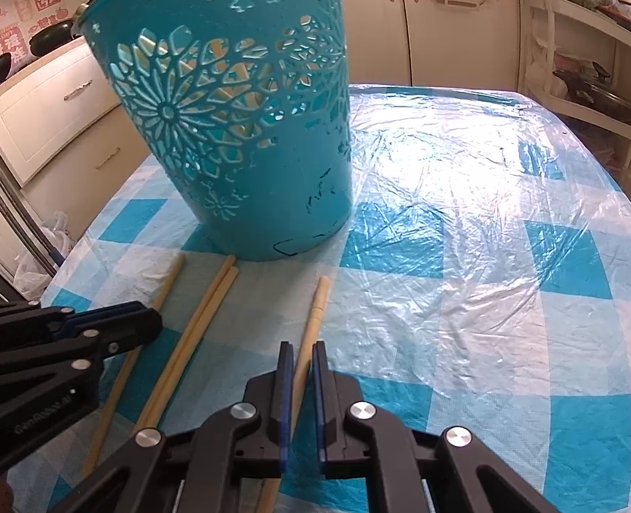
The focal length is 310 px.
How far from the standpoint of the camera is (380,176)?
21.2 cm

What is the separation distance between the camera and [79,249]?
0.225m

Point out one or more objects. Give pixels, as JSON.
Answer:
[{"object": "white shelf rack", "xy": [591, 63]}]

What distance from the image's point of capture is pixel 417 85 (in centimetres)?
87.0

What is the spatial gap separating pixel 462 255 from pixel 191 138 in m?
0.144

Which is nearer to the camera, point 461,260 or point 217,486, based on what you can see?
point 217,486

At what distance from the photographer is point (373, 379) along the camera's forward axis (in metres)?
0.117

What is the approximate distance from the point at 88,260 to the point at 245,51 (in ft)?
0.738

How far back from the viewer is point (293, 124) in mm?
118

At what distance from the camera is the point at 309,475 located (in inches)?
3.65

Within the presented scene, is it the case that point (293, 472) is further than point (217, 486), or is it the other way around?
point (293, 472)

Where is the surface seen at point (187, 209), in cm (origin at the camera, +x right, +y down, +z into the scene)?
(-10.2, -3.9, 22.9)

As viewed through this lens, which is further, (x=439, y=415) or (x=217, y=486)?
(x=439, y=415)

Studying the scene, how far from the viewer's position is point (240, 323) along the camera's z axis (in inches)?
5.79

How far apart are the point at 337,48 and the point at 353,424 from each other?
0.467 feet

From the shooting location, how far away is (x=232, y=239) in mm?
164

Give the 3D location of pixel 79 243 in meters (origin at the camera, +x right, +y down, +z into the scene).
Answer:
(-0.228, -0.018, 0.231)

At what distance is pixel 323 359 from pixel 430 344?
0.050 metres
